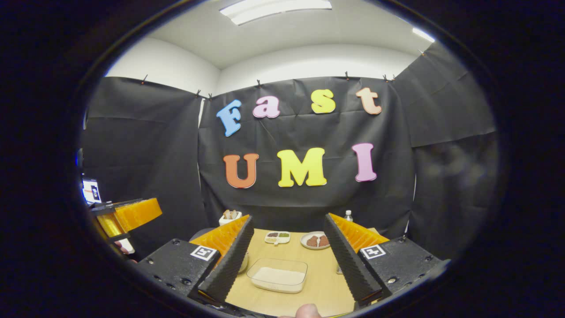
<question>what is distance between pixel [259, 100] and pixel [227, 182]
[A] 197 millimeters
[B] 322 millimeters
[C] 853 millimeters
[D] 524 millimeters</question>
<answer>C</answer>
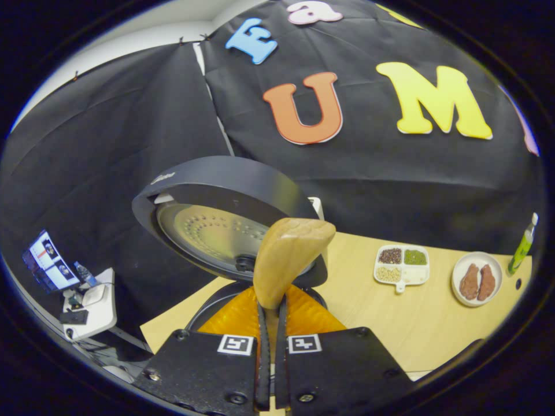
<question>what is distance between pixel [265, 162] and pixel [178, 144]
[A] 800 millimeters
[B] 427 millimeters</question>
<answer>B</answer>
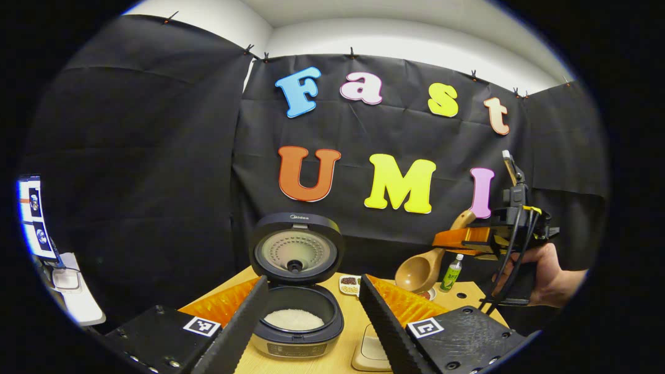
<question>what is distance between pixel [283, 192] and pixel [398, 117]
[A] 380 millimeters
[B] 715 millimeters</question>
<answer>B</answer>
